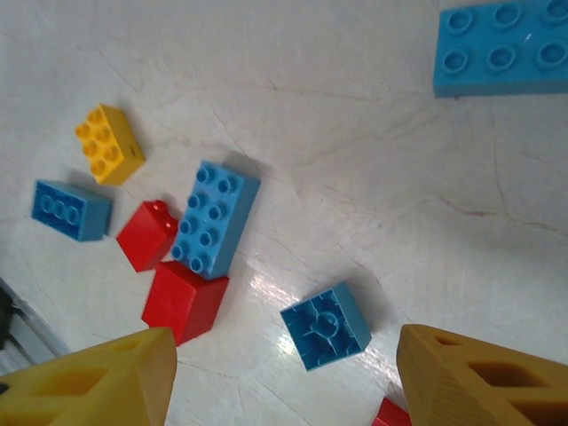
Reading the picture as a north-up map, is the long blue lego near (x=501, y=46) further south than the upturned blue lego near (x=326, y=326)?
no
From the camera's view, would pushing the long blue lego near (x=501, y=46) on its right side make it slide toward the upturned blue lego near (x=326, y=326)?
yes
